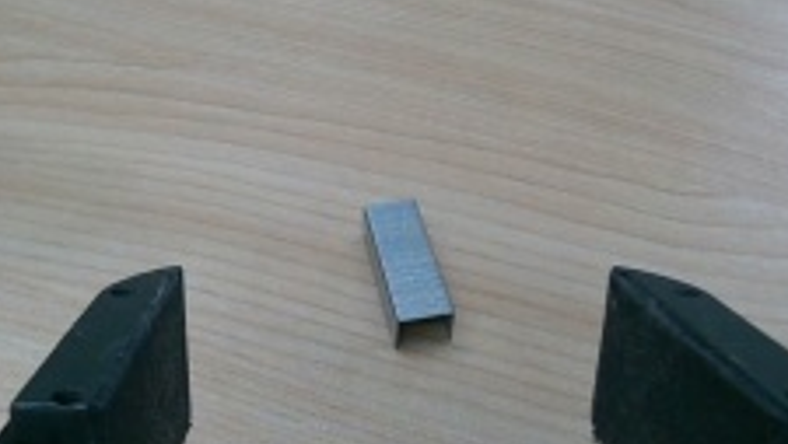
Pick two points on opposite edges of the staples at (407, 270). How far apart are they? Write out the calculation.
Real span ≈ 1.4 cm
Opposite edges: (375, 280), (436, 263)
Span in pixels = √((436 - 375)² + (280 - 263)²) = 63 px
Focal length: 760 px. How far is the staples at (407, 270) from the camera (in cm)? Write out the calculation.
Depth = focal length · real span / span in pixels = 760 · 1.4 / 63 = 16.9 cm
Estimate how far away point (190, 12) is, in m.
0.25
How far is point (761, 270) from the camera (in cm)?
17.4
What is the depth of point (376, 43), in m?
0.24
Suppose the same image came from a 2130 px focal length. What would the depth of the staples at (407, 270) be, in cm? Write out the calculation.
Depth = focal length · real span / span in pixels = 2130 · 1.4 / 63 = 47.3 cm
